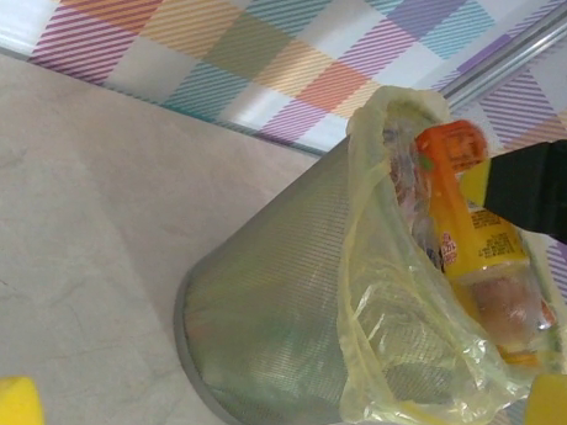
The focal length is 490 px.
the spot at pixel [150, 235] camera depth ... 51.9 cm.
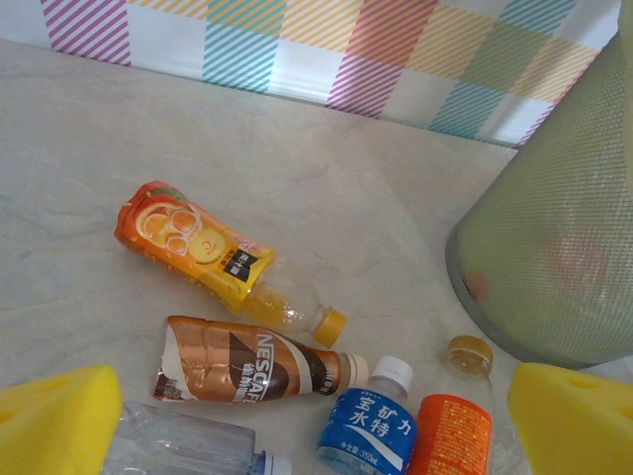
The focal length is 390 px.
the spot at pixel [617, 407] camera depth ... 6.8 cm.
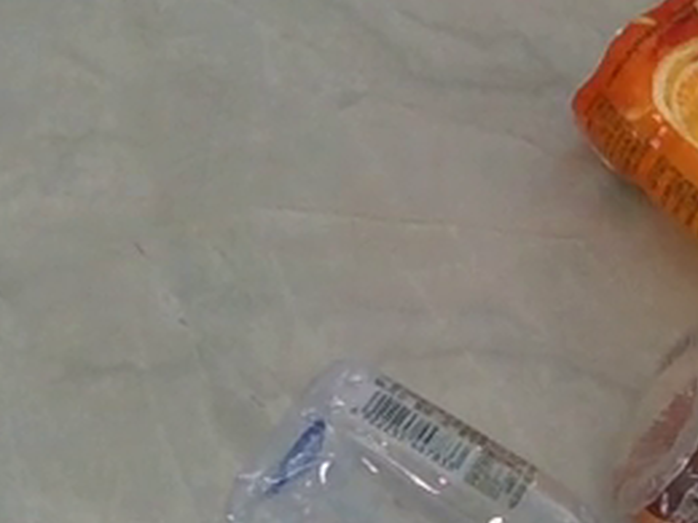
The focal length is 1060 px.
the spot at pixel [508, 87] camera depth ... 36.7 cm.
